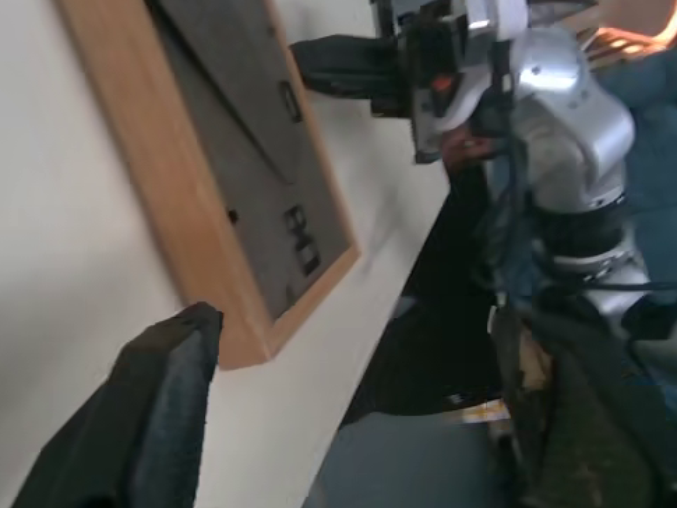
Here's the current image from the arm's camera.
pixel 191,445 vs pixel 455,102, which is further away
Pixel 455,102.
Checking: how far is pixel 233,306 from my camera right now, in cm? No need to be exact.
18cm.
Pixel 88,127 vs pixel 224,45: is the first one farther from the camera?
Nope.
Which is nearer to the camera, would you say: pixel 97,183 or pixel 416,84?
Pixel 97,183.
